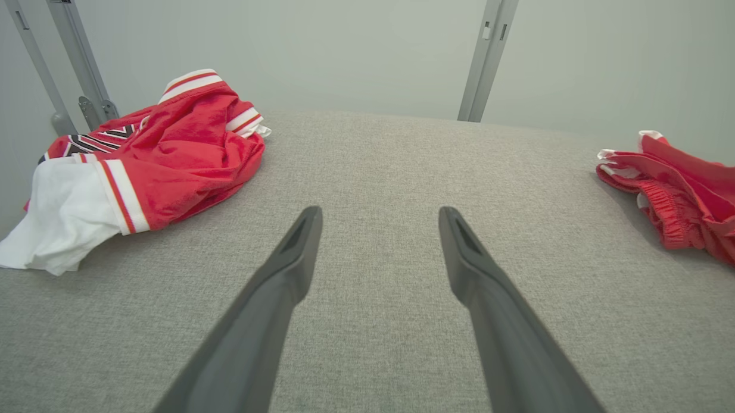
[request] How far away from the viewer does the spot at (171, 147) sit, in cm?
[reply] Around 24.8 cm.
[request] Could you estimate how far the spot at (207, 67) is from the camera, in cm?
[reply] Roughly 66.7 cm from the viewpoint.
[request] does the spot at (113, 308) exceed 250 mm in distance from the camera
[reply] no
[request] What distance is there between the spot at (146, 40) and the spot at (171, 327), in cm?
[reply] My estimate is 73.1 cm.
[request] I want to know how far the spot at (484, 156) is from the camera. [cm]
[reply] Around 35.6 cm.
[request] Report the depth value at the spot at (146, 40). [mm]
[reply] It's about 621 mm away.
